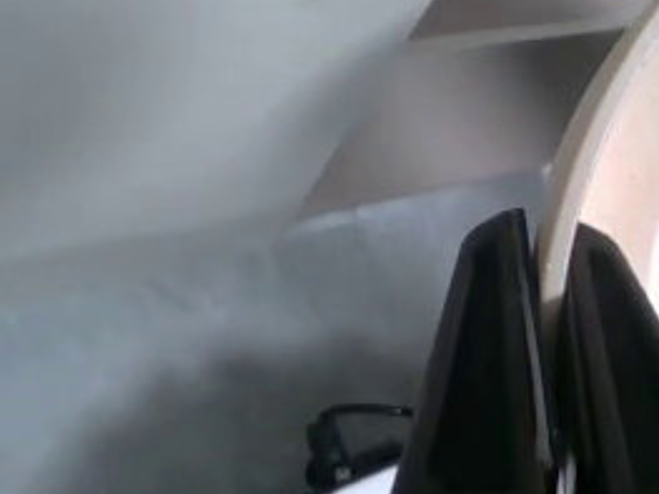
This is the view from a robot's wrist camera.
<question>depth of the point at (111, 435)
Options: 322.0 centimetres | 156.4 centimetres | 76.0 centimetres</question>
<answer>76.0 centimetres</answer>
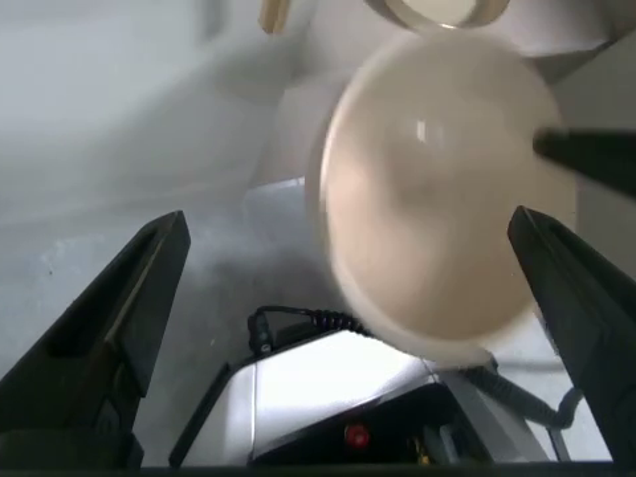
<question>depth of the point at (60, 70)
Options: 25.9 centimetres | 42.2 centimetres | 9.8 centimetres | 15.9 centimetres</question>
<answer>25.9 centimetres</answer>
